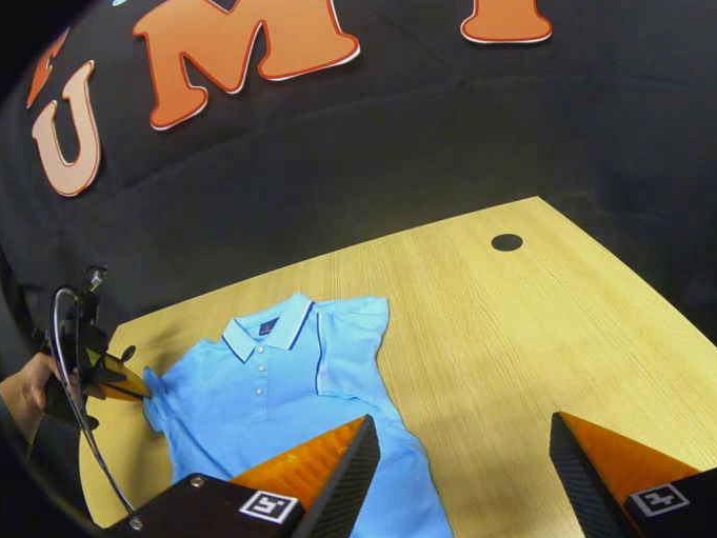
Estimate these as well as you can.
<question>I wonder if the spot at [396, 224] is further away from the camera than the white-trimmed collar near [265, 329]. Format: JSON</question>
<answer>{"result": true}</answer>
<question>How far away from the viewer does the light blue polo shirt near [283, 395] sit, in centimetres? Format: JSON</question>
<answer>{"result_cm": 37.9}</answer>
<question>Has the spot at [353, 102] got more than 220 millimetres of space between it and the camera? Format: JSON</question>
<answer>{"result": true}</answer>
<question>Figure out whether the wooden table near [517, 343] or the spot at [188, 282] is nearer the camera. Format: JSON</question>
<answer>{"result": "wooden table near [517, 343]"}</answer>
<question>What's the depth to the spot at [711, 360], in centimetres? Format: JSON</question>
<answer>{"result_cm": 19.2}</answer>
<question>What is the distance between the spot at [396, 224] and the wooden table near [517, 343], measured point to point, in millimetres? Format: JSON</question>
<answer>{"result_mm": 360}</answer>
